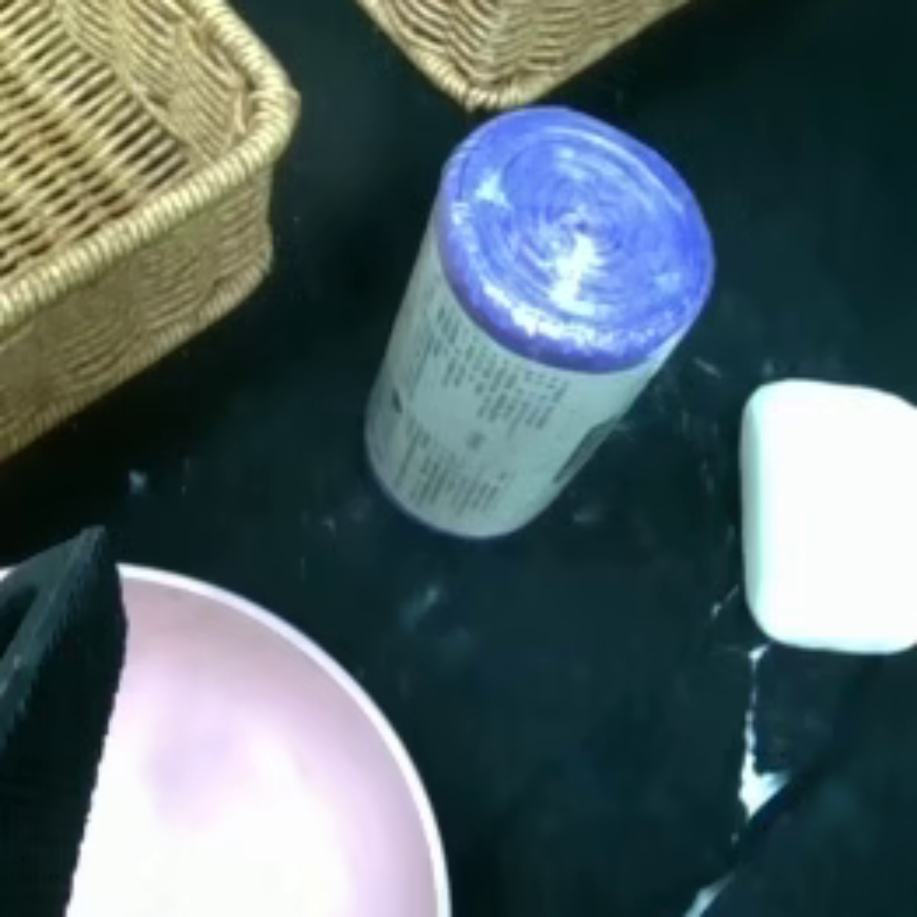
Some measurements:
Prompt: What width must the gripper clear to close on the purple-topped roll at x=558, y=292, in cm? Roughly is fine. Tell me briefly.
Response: Around 6 cm, I'd say.

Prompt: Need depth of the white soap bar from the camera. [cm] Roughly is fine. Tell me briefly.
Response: Approximately 36 cm.

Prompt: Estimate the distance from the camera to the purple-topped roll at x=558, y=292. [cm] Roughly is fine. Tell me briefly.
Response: The depth is 24 cm.

